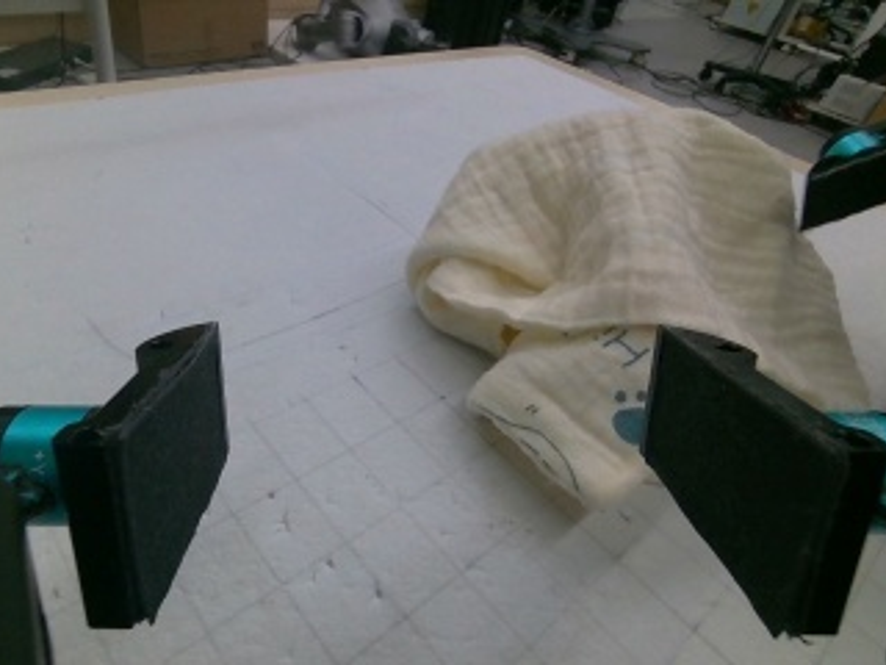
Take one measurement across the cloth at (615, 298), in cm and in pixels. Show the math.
Real size ≈ 12.1 cm
Edges: (485, 348), (795, 230)
Size in the image = sqrt((795 - 485)^2 + (348 - 230)^2) = 332 px
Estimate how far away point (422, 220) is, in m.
0.30
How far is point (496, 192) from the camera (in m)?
0.22
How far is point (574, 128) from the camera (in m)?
0.22
